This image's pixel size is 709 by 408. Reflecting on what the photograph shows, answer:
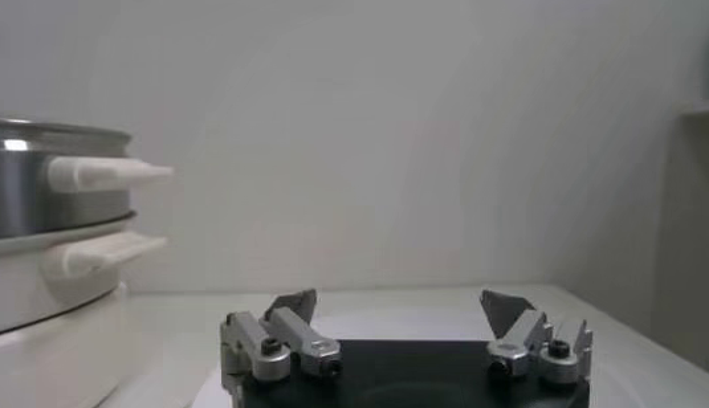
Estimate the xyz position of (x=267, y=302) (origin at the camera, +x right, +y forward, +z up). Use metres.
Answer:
(-0.123, 0.627, -0.140)

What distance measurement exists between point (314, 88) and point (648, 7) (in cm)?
55.0

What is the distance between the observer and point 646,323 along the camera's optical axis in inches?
28.55

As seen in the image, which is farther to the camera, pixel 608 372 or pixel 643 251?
pixel 643 251

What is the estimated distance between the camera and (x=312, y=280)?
0.682 meters

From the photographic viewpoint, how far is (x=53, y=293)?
0.300m

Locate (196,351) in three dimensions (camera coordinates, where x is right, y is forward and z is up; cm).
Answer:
(-16.5, 46.8, -15.5)

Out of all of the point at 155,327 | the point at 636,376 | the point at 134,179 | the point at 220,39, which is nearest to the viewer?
the point at 134,179

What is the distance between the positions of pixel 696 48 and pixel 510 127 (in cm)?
34.3

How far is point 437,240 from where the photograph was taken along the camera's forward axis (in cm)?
68.6

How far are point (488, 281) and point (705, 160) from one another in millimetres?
428

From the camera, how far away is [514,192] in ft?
2.247

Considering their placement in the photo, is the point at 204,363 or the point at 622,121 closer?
the point at 204,363

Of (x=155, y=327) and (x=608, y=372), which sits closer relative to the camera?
(x=608, y=372)

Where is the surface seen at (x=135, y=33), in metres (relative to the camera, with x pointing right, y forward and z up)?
(-0.316, 0.640, 0.247)

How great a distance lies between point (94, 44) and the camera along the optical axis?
64.1 centimetres

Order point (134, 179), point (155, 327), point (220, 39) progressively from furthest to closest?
1. point (220, 39)
2. point (155, 327)
3. point (134, 179)

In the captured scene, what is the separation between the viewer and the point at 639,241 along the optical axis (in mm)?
707

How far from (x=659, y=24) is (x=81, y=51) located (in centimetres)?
89.0

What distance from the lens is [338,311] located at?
58.2 cm

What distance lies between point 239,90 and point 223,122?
53 mm

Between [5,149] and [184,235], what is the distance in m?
0.408

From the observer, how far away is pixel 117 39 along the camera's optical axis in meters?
0.640
